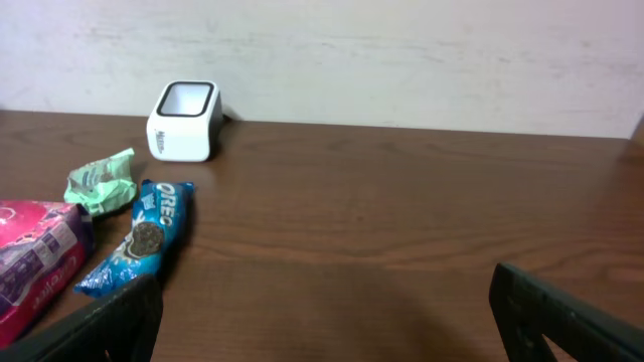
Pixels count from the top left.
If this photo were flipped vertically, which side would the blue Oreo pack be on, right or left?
left
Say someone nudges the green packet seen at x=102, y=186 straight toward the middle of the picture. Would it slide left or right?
right
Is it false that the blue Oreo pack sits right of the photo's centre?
yes
